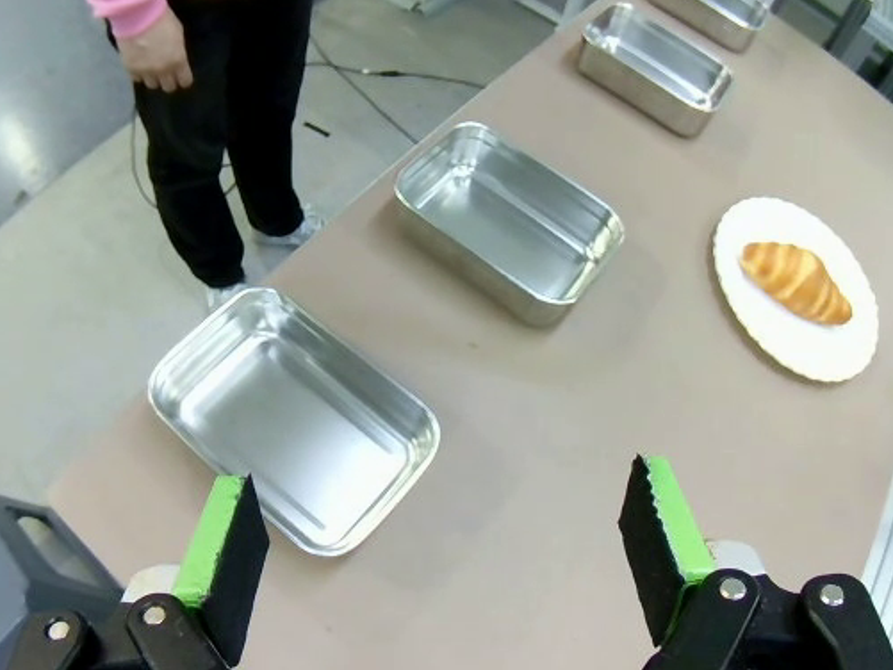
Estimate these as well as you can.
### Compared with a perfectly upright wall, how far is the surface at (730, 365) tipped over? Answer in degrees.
Around 90 deg

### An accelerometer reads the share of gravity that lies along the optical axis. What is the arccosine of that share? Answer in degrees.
Around 29 deg

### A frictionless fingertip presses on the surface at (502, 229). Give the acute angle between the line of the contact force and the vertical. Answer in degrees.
Around 0 deg

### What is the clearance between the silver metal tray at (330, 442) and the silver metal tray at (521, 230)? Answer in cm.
Around 12 cm

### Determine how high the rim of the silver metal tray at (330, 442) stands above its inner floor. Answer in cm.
Around 5 cm

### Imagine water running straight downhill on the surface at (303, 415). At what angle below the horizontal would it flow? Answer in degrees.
Around 2 deg

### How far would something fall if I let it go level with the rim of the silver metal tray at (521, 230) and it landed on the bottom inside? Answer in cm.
Around 5 cm

